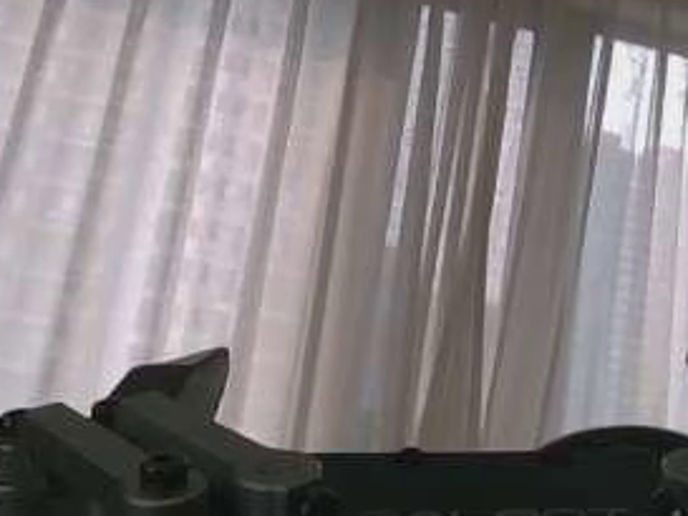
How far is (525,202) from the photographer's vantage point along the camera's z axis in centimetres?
267.3

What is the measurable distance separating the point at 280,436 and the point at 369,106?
0.854 m

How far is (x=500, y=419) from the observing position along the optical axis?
2600mm

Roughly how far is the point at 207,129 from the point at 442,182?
0.620 metres

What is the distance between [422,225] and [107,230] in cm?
78.3

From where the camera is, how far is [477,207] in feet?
8.566

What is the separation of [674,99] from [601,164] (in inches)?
12.55

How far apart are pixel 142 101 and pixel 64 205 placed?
0.312 metres

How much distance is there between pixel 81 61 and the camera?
243.7 centimetres

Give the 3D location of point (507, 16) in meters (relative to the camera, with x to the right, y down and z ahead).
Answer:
(0.459, -0.677, 2.700)

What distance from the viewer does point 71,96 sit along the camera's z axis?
2425mm

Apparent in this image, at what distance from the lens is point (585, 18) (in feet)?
9.060

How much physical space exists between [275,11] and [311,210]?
52.8cm

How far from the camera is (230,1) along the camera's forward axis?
8.286ft

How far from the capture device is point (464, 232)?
8.523ft

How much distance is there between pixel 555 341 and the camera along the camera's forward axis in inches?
104.43

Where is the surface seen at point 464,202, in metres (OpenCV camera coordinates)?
(0.321, -0.150, 2.607)

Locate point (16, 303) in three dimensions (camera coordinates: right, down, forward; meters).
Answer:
(-0.749, 0.097, 2.364)
